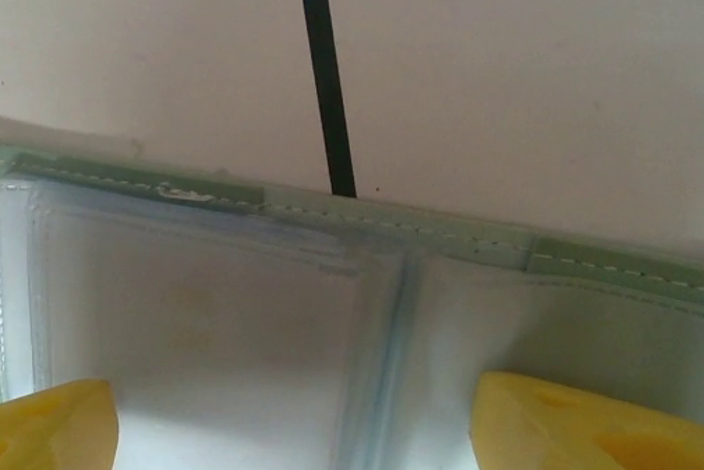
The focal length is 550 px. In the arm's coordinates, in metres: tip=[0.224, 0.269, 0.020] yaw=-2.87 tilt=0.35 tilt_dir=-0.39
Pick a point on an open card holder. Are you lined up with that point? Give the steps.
Open card holder: at (200, 324)
Spot straight below the gripper: (297, 402)
Error right in the image ≈ -0.017 m
Error up in the image ≈ 0.013 m
Image right, in the arm's axes = (cos(yaw), sin(yaw)) = (cos(-2.87), sin(-2.87)) = (-0.963, -0.268)
Image up, in the arm's axes = (-sin(yaw), cos(yaw)) = (0.268, -0.963)
Move = error right · image right + error up · image up = -0.017 · (-0.963, -0.268) + 0.013 · (0.268, -0.963) = (0.020, -0.008) m
Goal = tip + move = (0.224, 0.269) + (0.020, -0.008) = (0.244, 0.261) m
Distance to move = √(0.020² + (-0.008)²) = 0.022 m
Lined up (within 0.02 m)? 0.022 ≥ 0.02, so no
